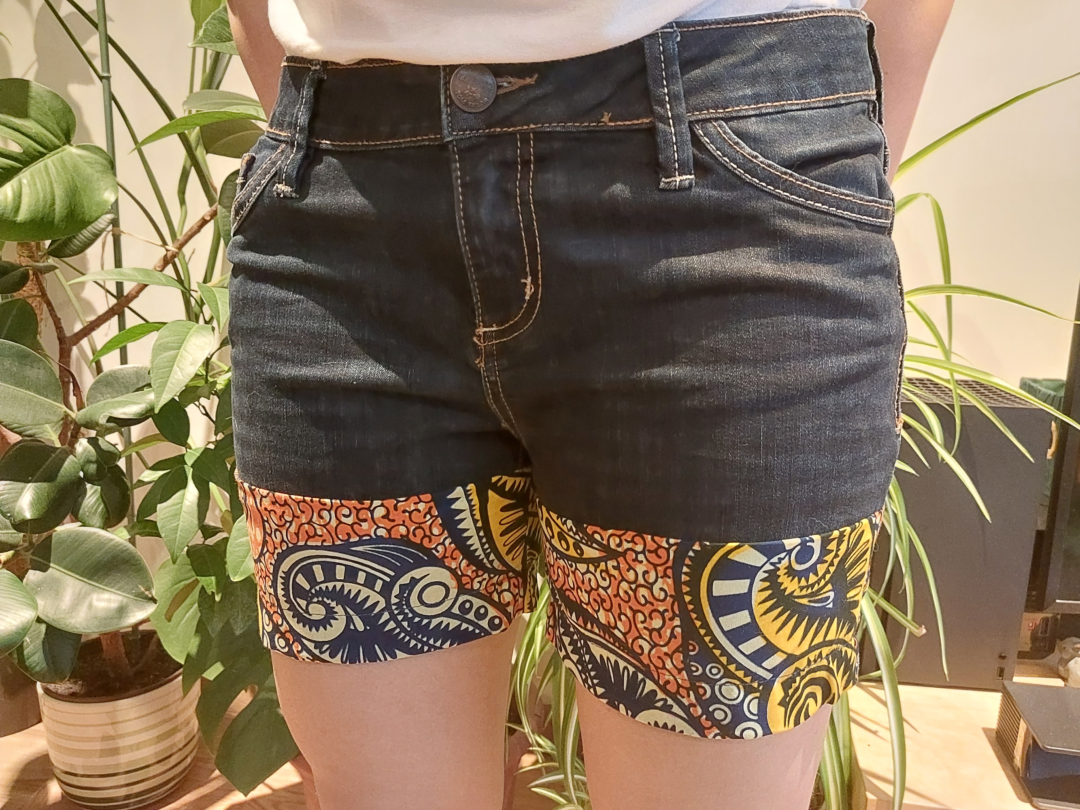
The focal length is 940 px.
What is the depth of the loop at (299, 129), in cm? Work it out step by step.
Endpoints: (315, 59), (284, 198)
Real span ~ 7.0 cm
Apparent span = sqrt((315 - 284)**2 + (198 - 59)**2) = 142 px
Depth = focal length * real span / apparent span = 940 * 7.0 / 142 = 46.3 cm
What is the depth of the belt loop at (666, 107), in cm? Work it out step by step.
Endpoints: (660, 29), (678, 189)
Real span ~ 6.8 cm
Apparent span = sqrt((678 - 660)**2 + (189 - 29)**2) = 161 px
Depth = focal length * real span / apparent span = 940 * 6.8 / 161 = 39.7 cm
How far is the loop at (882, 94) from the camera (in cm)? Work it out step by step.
Endpoints: (874, 20), (889, 161)
Real span ~ 6.8 cm
Apparent span = sqrt((889 - 874)**2 + (161 - 20)**2) = 142 px
Depth = focal length * real span / apparent span = 940 * 6.8 / 142 = 45.0 cm
